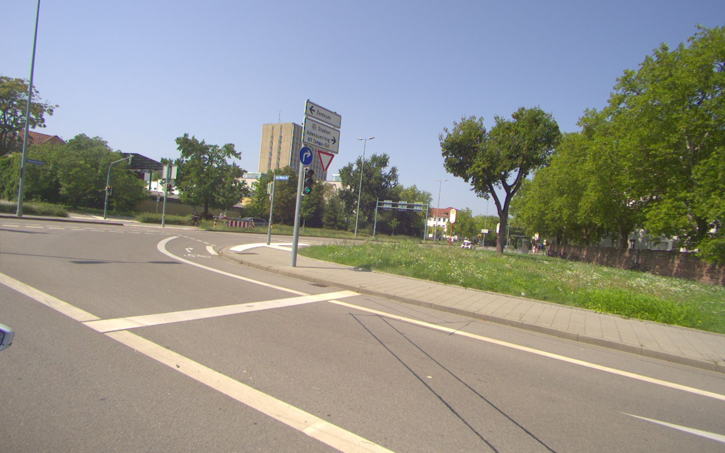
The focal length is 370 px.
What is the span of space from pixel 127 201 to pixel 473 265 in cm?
5449

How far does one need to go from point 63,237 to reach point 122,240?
1809mm

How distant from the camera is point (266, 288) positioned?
8.52m

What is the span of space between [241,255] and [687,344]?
12973 mm

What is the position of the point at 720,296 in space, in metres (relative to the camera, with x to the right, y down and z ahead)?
(13.84, 2.24, 14.49)

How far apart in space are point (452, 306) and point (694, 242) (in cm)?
3207

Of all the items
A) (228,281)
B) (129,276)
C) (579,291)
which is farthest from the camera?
(579,291)

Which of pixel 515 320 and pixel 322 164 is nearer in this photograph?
pixel 515 320

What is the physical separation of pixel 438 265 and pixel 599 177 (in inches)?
1058

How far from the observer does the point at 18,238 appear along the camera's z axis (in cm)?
1188

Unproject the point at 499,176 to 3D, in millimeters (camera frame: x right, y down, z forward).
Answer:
(9282, -4016, 25597)

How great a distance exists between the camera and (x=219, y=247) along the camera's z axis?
16528 millimetres

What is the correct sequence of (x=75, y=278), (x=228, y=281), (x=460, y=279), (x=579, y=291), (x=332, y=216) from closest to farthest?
(x=75, y=278), (x=228, y=281), (x=579, y=291), (x=460, y=279), (x=332, y=216)

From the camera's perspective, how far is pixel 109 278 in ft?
24.6

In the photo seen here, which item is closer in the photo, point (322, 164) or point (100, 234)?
point (322, 164)

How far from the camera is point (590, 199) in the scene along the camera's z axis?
3588cm

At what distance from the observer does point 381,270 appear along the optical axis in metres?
13.0

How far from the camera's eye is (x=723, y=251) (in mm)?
25673

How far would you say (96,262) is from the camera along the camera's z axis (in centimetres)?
925

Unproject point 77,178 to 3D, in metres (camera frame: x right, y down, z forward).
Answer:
(-28.50, -5.56, 37.00)

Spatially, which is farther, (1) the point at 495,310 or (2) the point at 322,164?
(2) the point at 322,164

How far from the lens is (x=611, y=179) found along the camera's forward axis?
3322 cm

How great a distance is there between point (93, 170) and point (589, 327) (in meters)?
44.9
